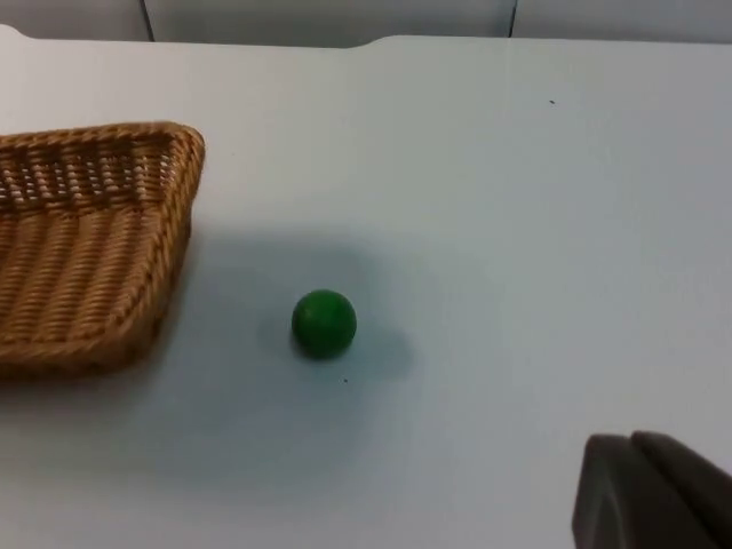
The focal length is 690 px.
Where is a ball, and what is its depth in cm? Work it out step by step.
Pixel: (323, 321)
Edge pixels: (324, 289), (324, 359)
Size in the image = 359 - 289 = 70 px
Real size ≈ 4.7 cm
Depth = focal length * real size / size in the image = 690 * 4.7 / 70 = 46.3 cm
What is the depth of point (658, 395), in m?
0.454
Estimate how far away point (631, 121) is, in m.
0.656
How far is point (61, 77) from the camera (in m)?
0.703
